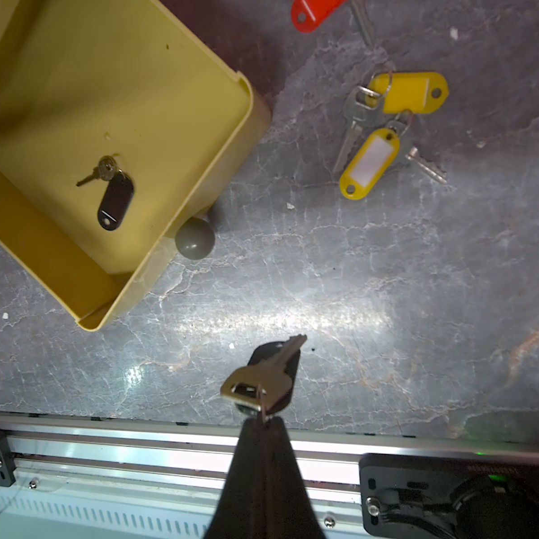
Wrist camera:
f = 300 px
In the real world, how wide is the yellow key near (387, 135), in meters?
0.023 meters

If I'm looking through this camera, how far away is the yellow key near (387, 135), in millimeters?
About 202 millimeters from the camera.

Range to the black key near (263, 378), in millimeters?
It's roughly 105 millimeters from the lens.

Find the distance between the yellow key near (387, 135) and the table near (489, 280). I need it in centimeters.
Just about 11.8 centimeters.

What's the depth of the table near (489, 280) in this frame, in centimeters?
The camera is 21.1 centimeters from the table near (489, 280).

